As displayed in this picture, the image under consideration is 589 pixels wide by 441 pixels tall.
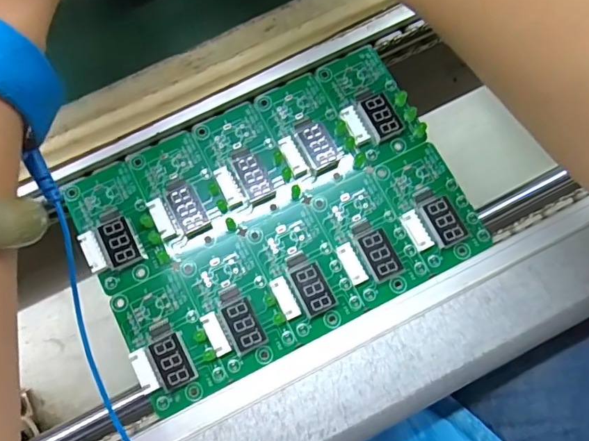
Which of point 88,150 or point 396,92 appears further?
point 396,92

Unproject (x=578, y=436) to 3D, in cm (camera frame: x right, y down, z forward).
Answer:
(22.3, 17.0, 38.8)

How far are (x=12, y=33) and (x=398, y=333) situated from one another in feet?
0.612

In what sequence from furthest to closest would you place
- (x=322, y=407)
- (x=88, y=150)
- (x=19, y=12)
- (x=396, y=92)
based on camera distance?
1. (x=396, y=92)
2. (x=88, y=150)
3. (x=322, y=407)
4. (x=19, y=12)

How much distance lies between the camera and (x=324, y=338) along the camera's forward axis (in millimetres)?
228

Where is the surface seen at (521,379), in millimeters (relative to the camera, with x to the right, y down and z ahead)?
(184, 129, 399)

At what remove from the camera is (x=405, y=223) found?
24.3cm

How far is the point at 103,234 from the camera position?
9.02 inches

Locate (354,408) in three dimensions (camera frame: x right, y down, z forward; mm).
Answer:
(26, 83, 213)

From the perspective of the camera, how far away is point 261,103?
257 mm

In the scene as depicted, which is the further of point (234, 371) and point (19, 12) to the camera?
point (234, 371)

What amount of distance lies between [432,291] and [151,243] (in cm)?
13.7

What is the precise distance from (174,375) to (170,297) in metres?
0.037

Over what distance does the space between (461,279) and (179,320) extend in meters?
0.136

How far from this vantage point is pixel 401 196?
0.817 feet

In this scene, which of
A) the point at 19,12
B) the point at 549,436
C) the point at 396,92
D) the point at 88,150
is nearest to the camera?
the point at 19,12

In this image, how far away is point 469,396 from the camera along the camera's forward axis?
41.0cm

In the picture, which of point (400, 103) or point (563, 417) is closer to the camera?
point (400, 103)

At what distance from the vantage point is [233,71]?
0.822 feet

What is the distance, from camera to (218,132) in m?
0.251

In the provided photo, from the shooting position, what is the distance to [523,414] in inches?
15.48

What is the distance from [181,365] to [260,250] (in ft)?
0.215

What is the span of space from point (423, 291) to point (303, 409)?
78 millimetres
